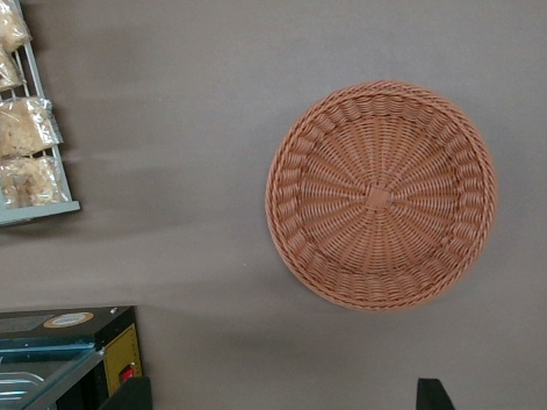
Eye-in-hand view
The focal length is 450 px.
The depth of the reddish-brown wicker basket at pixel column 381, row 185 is 61.5cm.
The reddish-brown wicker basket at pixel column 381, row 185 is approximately 29.1cm in width.
